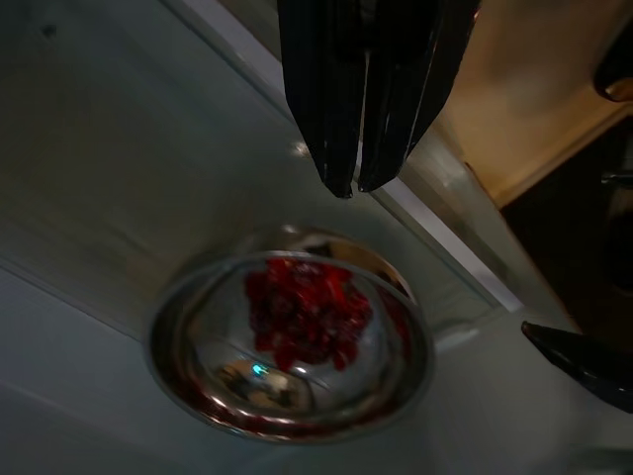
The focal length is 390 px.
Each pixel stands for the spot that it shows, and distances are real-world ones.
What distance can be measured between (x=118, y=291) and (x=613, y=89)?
604 mm

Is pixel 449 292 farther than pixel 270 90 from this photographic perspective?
Yes

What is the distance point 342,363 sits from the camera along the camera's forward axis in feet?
0.945

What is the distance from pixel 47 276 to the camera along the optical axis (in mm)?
313

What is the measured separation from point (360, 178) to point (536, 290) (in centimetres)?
26.9

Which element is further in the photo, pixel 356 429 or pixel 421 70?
pixel 356 429

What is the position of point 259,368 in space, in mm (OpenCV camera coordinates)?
(-41, 90, 284)

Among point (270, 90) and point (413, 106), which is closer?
point (413, 106)

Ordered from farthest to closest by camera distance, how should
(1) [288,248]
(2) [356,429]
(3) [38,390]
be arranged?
(3) [38,390]
(2) [356,429]
(1) [288,248]

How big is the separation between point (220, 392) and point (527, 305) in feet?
0.796

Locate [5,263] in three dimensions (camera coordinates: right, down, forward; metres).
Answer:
(-0.245, 0.015, 0.304)

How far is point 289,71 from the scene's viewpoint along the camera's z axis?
7.1 cm

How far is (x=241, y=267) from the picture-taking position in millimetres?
264

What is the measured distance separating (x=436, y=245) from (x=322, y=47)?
0.231m

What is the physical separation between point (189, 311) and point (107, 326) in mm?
137

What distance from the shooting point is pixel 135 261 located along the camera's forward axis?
1.060 ft

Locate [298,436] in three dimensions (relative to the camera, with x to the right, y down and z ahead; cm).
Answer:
(-1.3, 13.7, 27.7)

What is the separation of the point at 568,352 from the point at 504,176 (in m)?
0.431

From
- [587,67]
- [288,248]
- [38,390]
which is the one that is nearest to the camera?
[288,248]

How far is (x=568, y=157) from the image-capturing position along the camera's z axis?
537mm

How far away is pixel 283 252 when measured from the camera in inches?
8.02

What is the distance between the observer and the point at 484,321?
320 millimetres

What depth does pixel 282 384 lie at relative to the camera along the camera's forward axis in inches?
11.25
